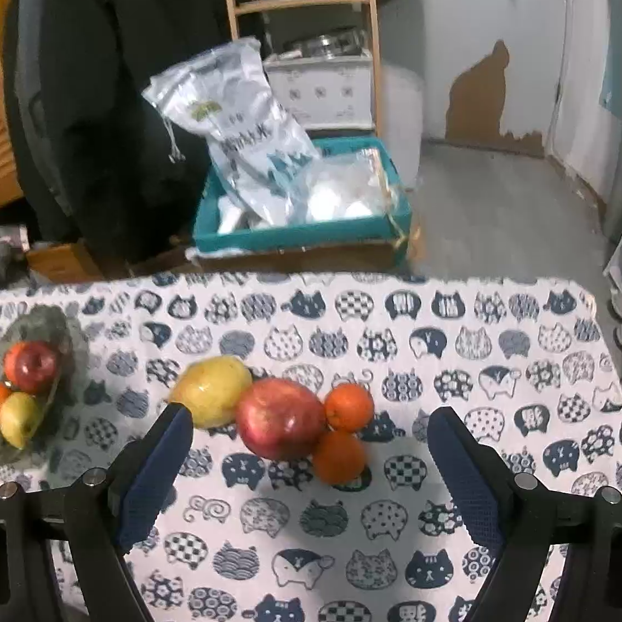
To pick up the dark red apple at <280, 417>, how wide is it across?
A. 7.9 inches
B. 2.9 inches
C. 1.8 inches
D. 4.8 inches
B. 2.9 inches
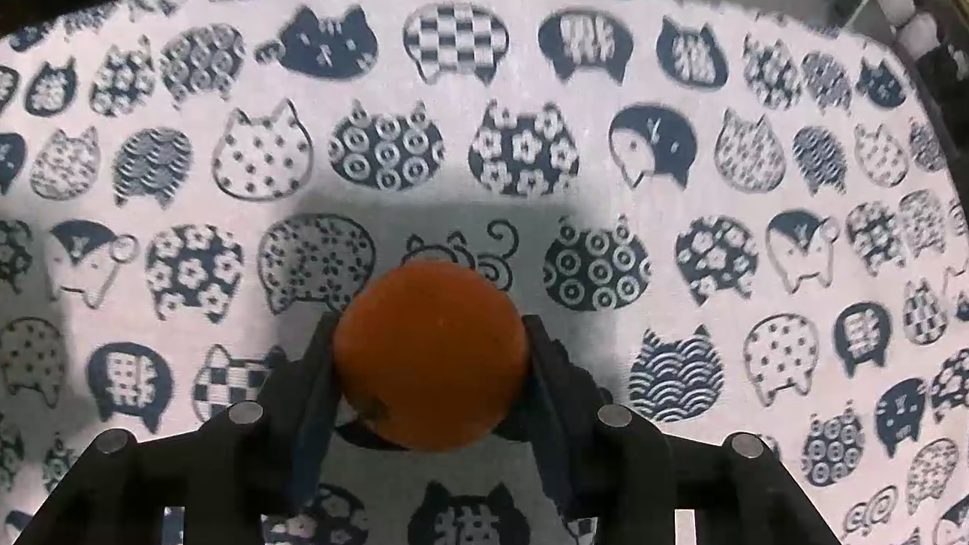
To pick up the orange at <430, 350>, how wide is it across?
A. 1.6 inches
B. 3.4 inches
A. 1.6 inches
